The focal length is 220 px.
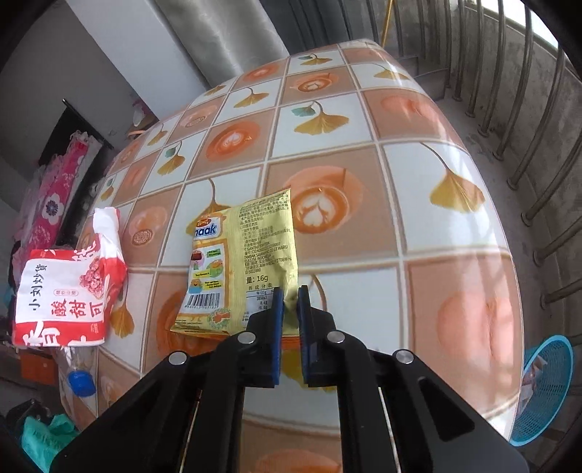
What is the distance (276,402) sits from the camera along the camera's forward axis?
10.3 centimetres

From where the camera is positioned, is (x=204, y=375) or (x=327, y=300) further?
(x=327, y=300)

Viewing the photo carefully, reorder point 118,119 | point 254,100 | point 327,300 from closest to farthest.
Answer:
point 327,300, point 254,100, point 118,119

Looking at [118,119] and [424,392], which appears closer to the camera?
[424,392]

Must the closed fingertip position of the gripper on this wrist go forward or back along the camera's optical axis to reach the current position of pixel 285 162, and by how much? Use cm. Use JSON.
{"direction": "forward", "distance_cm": 5.4}

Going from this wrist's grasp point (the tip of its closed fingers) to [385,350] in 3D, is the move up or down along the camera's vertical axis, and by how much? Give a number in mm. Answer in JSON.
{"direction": "down", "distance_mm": 21}

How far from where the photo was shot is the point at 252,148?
0.685 feet

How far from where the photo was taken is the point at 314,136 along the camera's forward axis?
0.187 metres

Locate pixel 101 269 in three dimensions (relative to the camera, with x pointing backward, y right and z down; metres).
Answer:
(-0.141, -0.162, 0.026)

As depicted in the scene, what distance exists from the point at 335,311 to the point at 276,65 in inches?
16.13

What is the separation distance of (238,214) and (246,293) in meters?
0.060

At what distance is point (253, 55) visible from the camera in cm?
53.8

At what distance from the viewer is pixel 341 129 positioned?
18.1 centimetres

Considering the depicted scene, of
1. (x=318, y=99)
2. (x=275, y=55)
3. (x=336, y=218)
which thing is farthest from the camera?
(x=275, y=55)

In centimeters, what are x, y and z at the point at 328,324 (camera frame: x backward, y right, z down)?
(-8.7, 1.6, 3.5)

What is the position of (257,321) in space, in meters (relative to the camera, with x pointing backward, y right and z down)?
(-0.090, -0.013, 0.035)

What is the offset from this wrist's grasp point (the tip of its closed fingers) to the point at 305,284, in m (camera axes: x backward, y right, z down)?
(-0.002, 0.008, -0.010)

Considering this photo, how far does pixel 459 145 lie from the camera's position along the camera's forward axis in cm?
14.4

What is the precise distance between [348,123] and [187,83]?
0.785 m

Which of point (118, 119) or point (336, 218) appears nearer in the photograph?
point (336, 218)

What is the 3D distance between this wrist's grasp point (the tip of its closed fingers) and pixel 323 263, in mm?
30

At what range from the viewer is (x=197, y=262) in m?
0.154

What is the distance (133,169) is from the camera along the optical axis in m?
0.303

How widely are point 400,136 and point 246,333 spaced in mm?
180

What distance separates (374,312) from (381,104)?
0.639 ft

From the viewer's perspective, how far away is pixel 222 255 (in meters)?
0.146

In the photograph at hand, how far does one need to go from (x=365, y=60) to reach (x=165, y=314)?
1.356 feet
